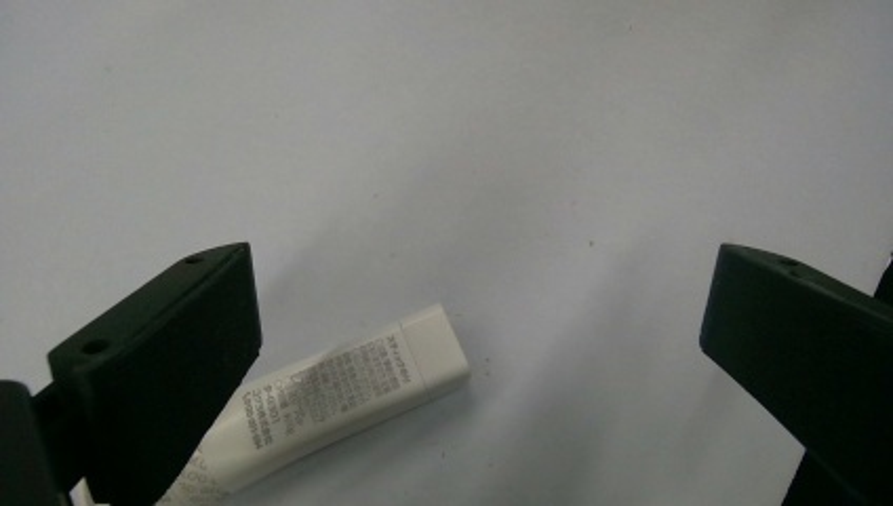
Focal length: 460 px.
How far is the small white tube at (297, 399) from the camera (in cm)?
11.2
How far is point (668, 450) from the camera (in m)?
0.120
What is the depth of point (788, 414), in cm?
7.2
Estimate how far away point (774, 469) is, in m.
0.118
